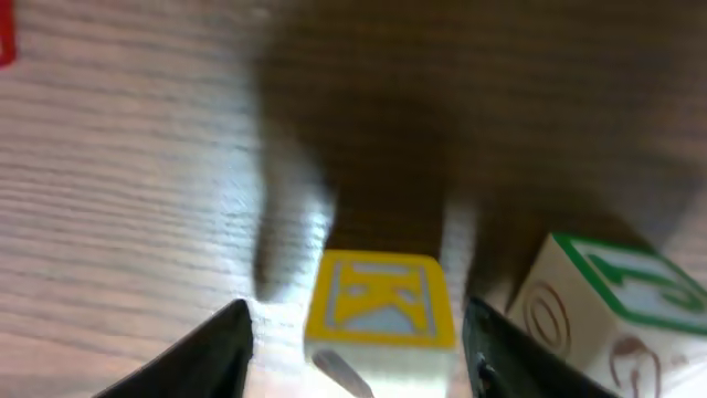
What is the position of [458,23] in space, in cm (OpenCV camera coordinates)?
(2.1, -3.3, 6.9)

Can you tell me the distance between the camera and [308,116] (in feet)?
0.258

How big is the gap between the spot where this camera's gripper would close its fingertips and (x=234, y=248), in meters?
0.037

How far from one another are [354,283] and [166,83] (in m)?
0.061

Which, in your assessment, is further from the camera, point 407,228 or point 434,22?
point 407,228

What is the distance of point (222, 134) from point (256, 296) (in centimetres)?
4.8

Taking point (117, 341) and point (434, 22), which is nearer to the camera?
point (434, 22)

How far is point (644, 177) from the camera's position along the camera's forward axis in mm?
79

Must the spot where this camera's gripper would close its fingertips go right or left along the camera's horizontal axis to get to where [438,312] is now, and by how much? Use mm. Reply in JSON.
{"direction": "right", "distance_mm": 19}

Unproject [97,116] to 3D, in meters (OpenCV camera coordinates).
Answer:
(-0.058, -0.019, 0.082)

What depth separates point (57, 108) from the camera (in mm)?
82

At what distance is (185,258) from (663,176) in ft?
0.389

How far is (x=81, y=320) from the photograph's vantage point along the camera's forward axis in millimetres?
112

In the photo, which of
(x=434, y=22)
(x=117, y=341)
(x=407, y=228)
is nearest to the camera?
(x=434, y=22)

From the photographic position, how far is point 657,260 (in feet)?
0.270

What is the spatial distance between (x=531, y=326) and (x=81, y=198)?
0.383 ft

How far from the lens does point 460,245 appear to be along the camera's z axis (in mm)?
90

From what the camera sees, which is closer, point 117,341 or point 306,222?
point 306,222

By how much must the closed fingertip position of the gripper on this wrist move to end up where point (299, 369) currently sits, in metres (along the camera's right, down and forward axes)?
(-0.016, 0.020, 0.020)

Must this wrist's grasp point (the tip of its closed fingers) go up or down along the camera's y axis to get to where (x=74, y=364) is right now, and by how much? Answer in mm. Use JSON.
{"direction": "down", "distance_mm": 22}

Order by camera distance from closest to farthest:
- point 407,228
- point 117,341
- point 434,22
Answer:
point 434,22 → point 407,228 → point 117,341

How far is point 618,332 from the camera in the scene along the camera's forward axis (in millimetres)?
62

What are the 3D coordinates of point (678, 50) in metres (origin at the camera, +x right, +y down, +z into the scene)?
(0.063, -0.028, 0.068)

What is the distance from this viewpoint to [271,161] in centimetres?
8.4

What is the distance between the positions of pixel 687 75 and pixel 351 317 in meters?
0.082

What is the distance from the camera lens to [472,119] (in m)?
0.076

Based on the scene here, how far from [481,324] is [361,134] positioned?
0.165 feet
